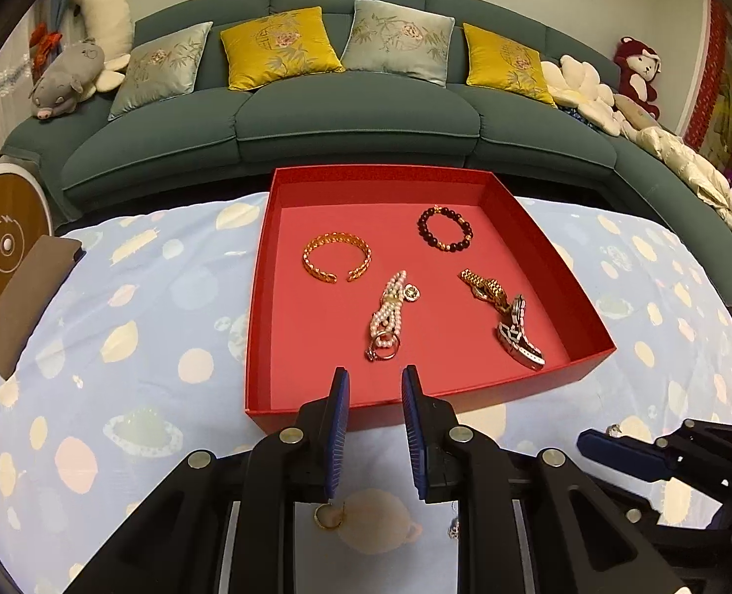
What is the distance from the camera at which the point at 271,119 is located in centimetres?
69.1

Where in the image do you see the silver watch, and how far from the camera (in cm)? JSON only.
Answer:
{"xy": [516, 335], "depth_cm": 21.4}

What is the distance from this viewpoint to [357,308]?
23.7 cm

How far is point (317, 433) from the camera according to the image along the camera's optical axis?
81mm

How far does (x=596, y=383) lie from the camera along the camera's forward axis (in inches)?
7.79

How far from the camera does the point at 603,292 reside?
0.269m

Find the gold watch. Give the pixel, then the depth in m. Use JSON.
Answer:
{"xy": [484, 283], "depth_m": 0.246}

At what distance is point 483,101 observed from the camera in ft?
2.690

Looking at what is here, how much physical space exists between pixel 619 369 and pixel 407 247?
0.793 feet

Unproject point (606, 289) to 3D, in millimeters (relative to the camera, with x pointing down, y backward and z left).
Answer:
(-10, -273, -277)

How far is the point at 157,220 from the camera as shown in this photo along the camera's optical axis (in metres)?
0.303

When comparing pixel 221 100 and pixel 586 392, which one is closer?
pixel 586 392

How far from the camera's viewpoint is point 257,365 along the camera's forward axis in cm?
16.3

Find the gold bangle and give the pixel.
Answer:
(337,263)

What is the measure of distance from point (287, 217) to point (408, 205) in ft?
0.442

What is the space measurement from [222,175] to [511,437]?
938 mm

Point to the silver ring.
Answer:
[383, 349]

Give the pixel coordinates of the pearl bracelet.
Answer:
(390, 306)

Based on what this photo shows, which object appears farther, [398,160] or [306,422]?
[398,160]

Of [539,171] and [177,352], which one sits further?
[539,171]

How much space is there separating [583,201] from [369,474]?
155.4cm

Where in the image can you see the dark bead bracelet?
(445, 228)

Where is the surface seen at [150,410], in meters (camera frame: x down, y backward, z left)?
(0.080, -0.167, 0.155)
